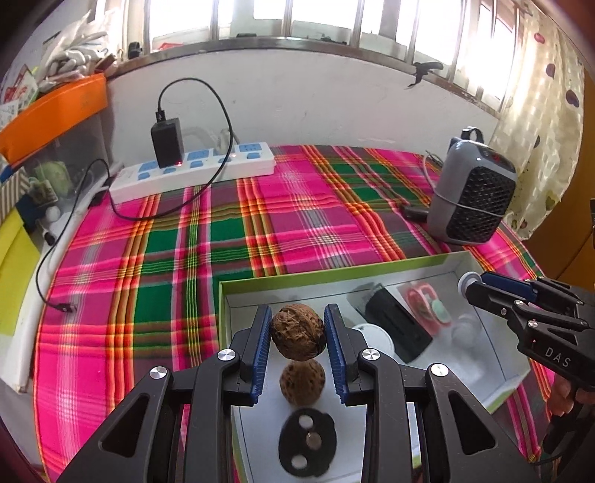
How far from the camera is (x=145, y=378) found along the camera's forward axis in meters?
0.06

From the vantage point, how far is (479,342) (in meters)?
0.16

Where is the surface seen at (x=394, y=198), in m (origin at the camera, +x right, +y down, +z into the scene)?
(0.140, -0.079, 0.306)

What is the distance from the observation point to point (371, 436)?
4.4 cm

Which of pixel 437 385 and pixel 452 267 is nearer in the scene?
pixel 437 385

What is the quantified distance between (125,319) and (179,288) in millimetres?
60

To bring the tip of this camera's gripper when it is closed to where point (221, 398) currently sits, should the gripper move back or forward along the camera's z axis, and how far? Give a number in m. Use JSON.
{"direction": "back", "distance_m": 0.074}

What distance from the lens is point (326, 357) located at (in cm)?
15.0

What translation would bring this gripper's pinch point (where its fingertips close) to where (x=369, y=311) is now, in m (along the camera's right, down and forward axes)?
(0.054, 0.010, 0.033)

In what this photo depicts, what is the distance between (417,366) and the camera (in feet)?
0.48

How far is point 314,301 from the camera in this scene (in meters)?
0.18

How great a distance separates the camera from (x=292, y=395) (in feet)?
0.37

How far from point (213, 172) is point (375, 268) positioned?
0.24m

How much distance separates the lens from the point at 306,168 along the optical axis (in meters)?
0.34

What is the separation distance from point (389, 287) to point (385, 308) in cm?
4.5

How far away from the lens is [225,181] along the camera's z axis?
0.981ft

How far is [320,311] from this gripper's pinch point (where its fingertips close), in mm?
50

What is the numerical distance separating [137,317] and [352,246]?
214 millimetres

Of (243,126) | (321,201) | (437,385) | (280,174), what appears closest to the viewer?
(437,385)

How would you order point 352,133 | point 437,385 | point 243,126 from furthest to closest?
1. point 352,133
2. point 243,126
3. point 437,385

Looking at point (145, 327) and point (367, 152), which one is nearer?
point (145, 327)

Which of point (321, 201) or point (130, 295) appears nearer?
point (130, 295)

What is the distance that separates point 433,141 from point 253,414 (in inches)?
25.96

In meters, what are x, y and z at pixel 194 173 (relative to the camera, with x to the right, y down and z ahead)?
(-0.139, -0.108, 0.275)

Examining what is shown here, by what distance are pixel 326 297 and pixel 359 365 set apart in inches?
4.29

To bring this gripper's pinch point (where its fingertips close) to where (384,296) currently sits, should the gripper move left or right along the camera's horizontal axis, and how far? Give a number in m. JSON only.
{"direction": "right", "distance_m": 0.066}

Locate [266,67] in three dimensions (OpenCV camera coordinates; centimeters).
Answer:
(-5.7, -34.6, 32.3)
